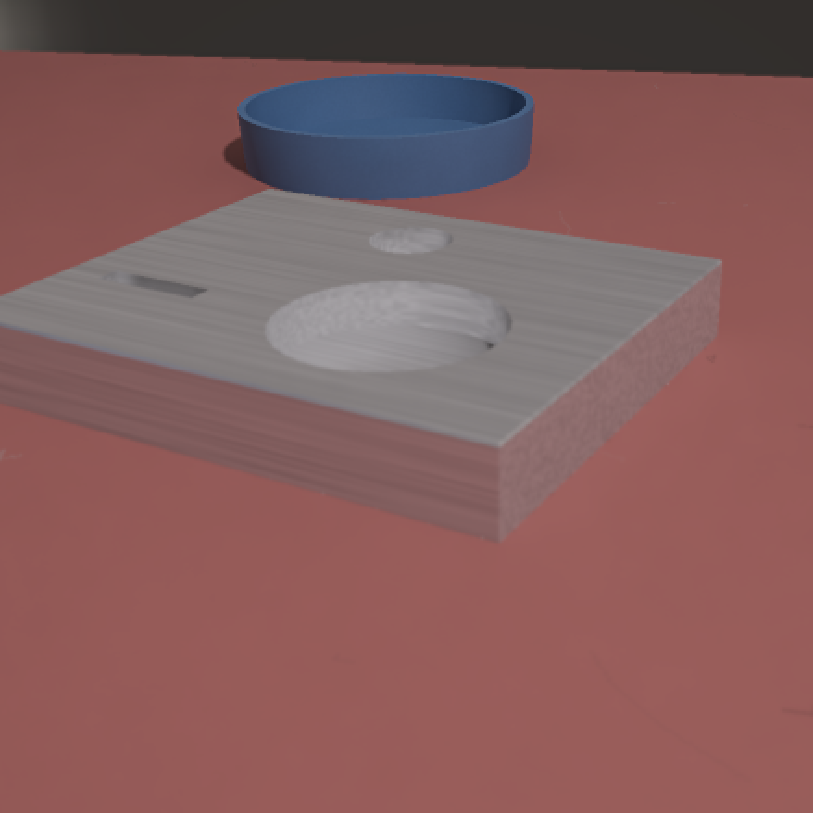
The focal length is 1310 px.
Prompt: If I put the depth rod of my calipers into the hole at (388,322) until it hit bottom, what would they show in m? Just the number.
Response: 0.009

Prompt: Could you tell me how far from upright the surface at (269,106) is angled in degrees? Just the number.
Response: 3

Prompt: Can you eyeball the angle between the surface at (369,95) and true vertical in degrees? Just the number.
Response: 4

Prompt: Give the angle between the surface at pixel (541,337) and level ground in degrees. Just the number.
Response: 0

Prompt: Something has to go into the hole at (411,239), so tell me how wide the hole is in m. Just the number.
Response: 0.018

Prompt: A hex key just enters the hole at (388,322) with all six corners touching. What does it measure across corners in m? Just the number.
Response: 0.046

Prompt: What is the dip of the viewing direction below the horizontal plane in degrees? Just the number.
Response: 25

